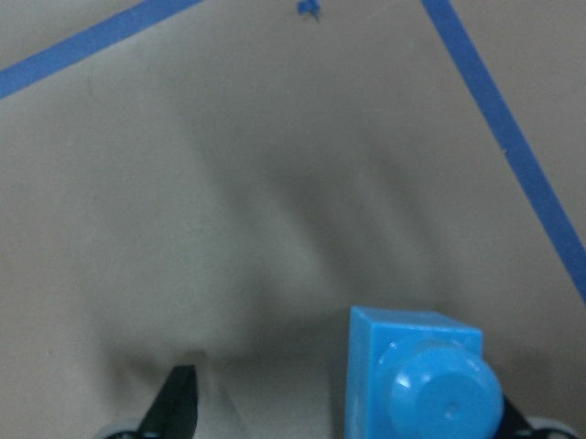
Seen from the camera, the surface at <166, 277> lies at a depth of 154 millimetres.
The surface at <344, 251> lies at roughly 156 millimetres from the camera.
The camera is separated from the surface at <473, 361> by 114 millimetres.
The distance from the camera to the surface at <222, 333> comes out to 152 millimetres.
From the surface at <473, 361> to the surface at <80, 338> it is 131 millimetres.
